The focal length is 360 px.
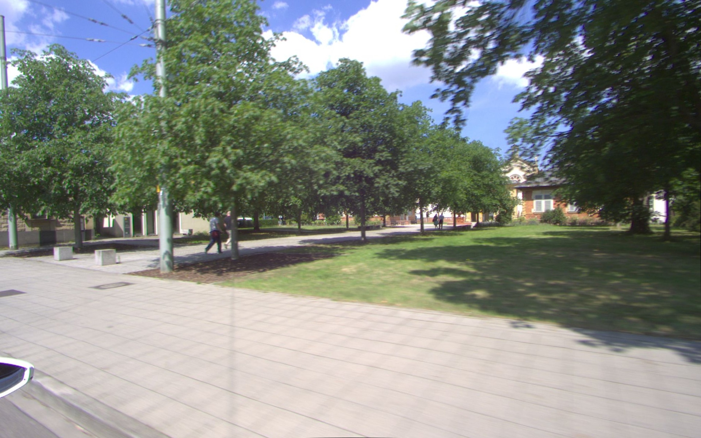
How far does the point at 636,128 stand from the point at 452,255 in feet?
26.6

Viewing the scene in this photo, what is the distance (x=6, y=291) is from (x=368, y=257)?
28.8 ft

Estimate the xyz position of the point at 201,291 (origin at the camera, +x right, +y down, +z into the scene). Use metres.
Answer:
(-2.95, 1.26, 7.08)

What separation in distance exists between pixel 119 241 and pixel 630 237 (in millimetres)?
28692

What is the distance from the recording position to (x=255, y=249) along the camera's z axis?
1675cm

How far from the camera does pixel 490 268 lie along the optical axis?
8.69 metres

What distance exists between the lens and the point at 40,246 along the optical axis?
806 inches

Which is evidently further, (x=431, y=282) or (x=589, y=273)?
(x=589, y=273)

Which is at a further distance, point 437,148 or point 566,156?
point 437,148

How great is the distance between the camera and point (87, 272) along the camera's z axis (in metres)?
10.6

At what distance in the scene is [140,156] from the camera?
1046cm

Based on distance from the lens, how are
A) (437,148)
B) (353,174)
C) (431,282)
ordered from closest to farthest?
1. (431,282)
2. (353,174)
3. (437,148)

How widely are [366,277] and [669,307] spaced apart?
4.90m

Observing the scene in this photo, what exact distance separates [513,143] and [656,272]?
6.87 m

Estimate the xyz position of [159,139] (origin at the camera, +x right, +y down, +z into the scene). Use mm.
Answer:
(-5126, -2212, 9613)

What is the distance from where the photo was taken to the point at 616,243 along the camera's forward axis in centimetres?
1492

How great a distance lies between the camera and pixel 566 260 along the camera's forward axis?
9.63 meters

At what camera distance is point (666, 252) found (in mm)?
10972

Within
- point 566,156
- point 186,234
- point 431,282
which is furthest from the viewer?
point 186,234

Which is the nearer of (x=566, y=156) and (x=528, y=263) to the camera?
(x=528, y=263)

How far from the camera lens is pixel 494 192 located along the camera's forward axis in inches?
1526

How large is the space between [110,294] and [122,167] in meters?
4.75

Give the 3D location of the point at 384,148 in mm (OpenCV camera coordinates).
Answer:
(1550, -3417, 16485)
